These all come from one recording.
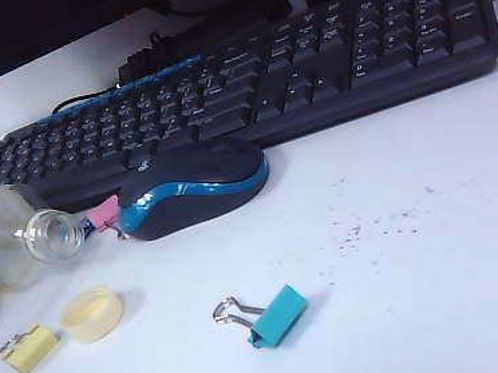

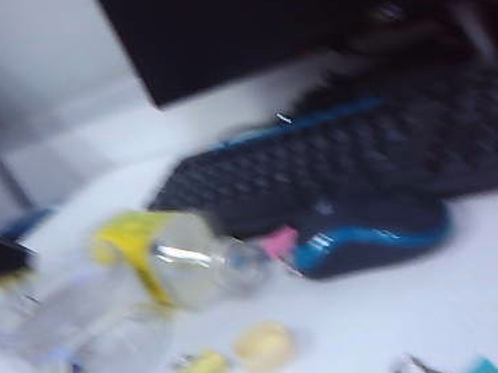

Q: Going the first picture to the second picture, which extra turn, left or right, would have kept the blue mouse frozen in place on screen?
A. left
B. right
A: B. right
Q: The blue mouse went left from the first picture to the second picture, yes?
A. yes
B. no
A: B. no
